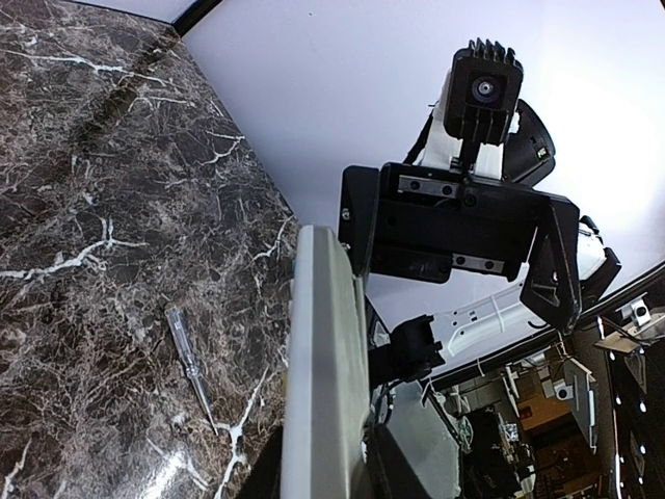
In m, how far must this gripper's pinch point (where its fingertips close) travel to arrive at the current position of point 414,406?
0.706

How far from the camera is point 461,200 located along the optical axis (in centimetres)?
19.2

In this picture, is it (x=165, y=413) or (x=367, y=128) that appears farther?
(x=367, y=128)

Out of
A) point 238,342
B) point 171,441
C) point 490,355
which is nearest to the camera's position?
point 171,441

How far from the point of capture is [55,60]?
292mm

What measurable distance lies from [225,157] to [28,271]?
1.248 feet

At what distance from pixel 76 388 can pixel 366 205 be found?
23.7 cm

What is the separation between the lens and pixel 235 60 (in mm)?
655

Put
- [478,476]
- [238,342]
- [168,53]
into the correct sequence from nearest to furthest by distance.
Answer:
[238,342] < [168,53] < [478,476]

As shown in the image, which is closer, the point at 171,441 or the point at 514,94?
the point at 514,94

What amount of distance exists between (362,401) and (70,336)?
0.238 metres

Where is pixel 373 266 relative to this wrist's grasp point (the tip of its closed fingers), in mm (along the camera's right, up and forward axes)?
(29, 44, 129)

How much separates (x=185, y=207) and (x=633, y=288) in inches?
35.45

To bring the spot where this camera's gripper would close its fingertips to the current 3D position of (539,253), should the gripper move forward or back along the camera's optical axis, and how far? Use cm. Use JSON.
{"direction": "forward", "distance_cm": 8.6}

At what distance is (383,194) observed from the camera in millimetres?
214

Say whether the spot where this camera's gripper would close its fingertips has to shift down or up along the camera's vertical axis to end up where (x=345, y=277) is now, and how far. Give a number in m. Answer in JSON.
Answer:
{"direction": "up", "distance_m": 0.045}

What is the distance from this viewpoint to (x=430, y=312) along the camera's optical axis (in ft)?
2.524

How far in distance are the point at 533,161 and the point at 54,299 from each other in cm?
38.4

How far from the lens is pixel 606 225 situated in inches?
23.02

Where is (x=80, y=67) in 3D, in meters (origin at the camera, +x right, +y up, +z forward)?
(-0.299, 0.226, 0.327)

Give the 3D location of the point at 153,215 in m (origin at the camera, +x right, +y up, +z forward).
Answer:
(-0.184, 0.038, 0.353)

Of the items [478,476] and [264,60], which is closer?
[264,60]

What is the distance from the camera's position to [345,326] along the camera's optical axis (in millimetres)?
103

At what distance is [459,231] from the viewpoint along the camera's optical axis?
0.677 ft

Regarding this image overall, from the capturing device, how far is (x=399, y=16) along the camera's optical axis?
55.7 centimetres

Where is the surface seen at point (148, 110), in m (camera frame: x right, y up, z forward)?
(-0.237, 0.189, 0.416)

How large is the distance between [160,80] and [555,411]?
5092mm
